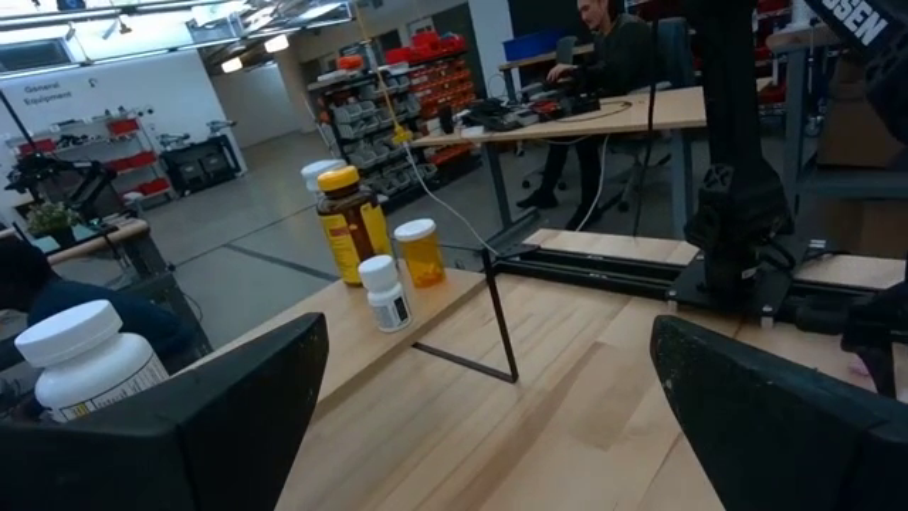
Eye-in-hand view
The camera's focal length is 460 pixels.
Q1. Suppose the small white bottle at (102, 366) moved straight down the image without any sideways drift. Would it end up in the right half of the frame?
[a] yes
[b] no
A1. [b]

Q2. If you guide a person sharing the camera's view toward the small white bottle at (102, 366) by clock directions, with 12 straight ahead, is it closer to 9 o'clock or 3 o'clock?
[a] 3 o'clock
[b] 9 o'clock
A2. [b]

